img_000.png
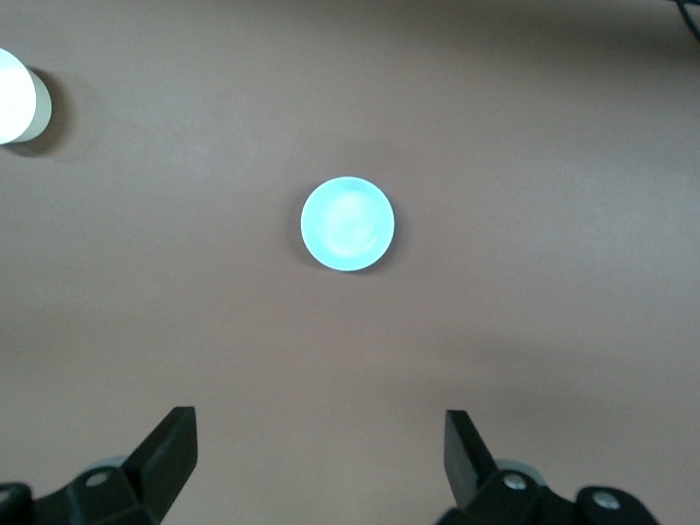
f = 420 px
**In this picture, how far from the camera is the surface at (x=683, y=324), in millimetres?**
593

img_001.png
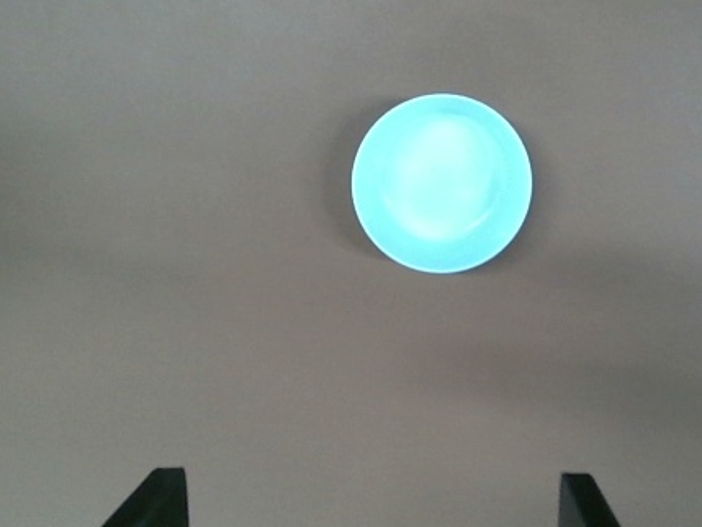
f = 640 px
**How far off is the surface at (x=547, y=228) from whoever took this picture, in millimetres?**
457

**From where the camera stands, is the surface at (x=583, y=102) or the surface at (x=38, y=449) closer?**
surface at (x=583, y=102)

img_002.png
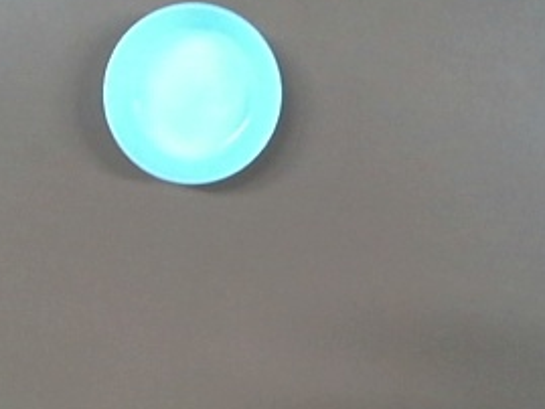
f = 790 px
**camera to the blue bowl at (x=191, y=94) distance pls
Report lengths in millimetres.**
567

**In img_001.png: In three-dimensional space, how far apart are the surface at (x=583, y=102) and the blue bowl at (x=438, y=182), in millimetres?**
117

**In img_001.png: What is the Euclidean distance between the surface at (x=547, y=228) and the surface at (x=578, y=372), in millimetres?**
118

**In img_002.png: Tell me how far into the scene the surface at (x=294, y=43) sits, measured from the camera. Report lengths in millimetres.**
572

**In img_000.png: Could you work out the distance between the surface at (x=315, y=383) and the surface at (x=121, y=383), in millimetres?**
283

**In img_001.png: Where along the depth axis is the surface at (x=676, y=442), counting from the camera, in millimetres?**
481

